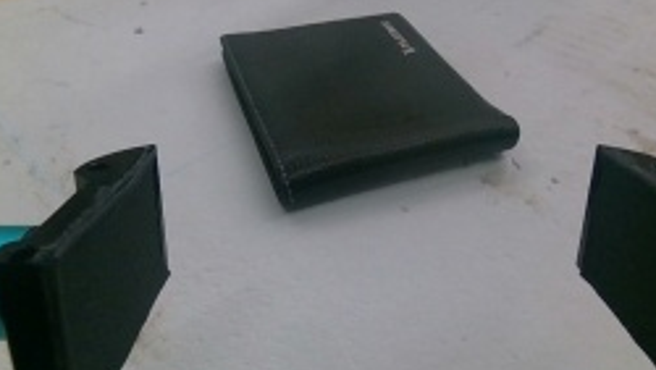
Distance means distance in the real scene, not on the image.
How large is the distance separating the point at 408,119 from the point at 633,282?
0.145m

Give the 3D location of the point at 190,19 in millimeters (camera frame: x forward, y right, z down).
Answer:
(320, -78, -94)

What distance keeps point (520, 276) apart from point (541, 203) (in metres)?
0.038

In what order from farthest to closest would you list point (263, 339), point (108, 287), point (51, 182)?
point (51, 182)
point (263, 339)
point (108, 287)

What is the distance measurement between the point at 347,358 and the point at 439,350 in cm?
2.8

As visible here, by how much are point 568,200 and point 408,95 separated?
0.076 m

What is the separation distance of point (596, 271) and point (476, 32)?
23.8cm

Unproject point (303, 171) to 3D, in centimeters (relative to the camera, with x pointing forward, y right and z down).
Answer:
(20.3, -0.9, -0.5)

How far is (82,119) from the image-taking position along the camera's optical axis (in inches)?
9.83

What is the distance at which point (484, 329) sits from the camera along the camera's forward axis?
0.577ft

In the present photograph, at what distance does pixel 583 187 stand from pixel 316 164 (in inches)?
4.17

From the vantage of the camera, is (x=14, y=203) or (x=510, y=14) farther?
(x=510, y=14)

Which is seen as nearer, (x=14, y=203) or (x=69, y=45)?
(x=14, y=203)

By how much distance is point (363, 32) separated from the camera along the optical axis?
0.916ft

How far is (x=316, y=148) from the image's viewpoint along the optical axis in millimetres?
212

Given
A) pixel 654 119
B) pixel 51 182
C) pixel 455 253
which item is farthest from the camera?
pixel 654 119

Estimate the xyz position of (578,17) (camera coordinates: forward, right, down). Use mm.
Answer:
(329, 146, -98)

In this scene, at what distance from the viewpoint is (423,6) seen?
0.335 m

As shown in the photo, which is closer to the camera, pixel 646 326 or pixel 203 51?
pixel 646 326

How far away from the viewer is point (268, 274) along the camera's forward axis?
0.623ft

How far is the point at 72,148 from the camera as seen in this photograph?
235mm

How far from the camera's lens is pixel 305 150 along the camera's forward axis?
210 millimetres

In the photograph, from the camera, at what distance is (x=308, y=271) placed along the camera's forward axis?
191mm
